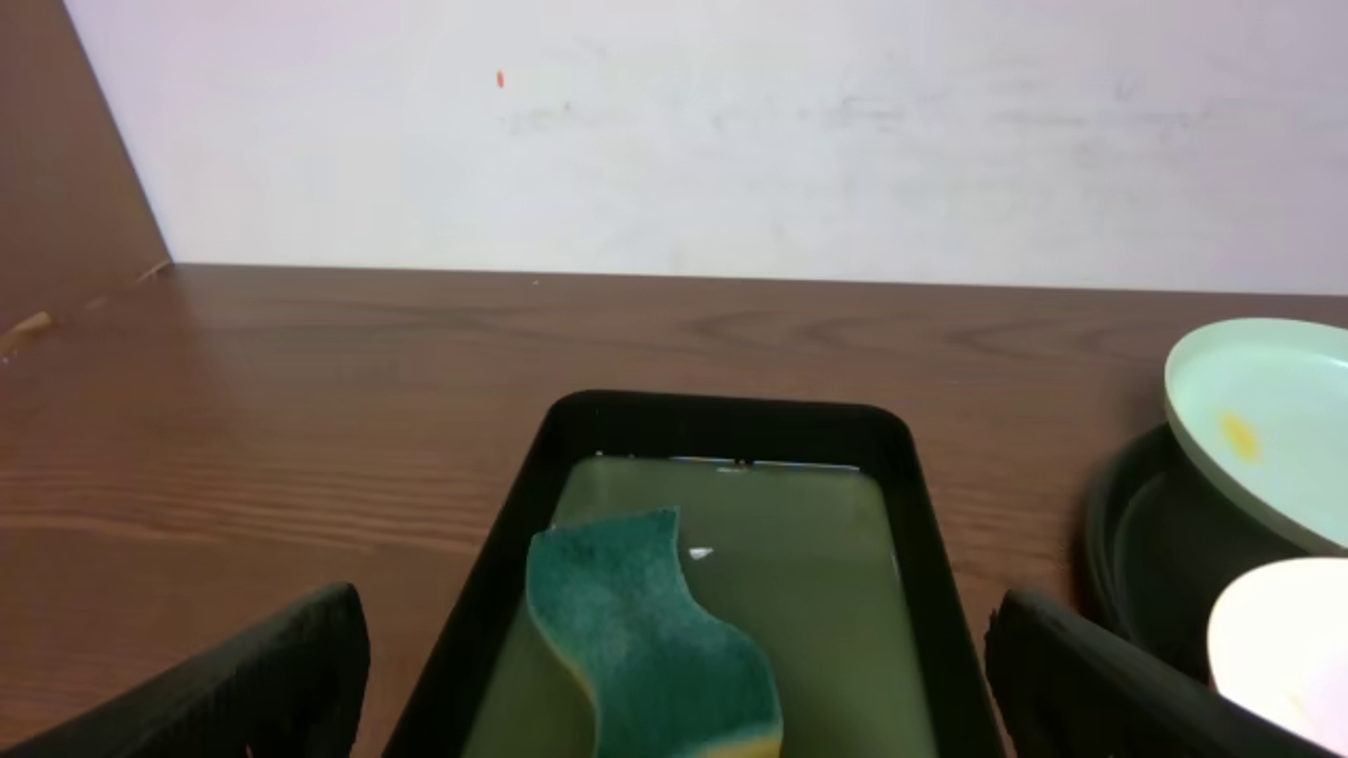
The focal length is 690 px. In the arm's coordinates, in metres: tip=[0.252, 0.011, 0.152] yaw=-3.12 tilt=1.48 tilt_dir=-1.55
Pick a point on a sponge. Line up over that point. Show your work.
Sponge: at (670, 670)
Where the gripper would land: below the picture
Gap right in the picture: about -0.001 m
Gap up in the picture: about 0.089 m
Picture right, in the arm's axes = (cos(yaw), sin(yaw)) = (cos(-3.12), sin(-3.12)) = (-1.000, -0.022)
Picture up, in the arm's axes = (-sin(yaw), cos(yaw)) = (0.022, -1.000)
Move = gap right * picture right + gap up * picture up = -0.001 * (-1.000, -0.022) + 0.089 * (0.022, -1.000) = (0.003, -0.089) m
New position = tip + move = (0.252, 0.011) + (0.003, -0.089) = (0.255, -0.078) m
Distance to move = sqrt(0.003^2 + (-0.089)^2) = 0.089 m
Lined up before the move (within 0.02 m)? 0.089 >= 0.02, so no
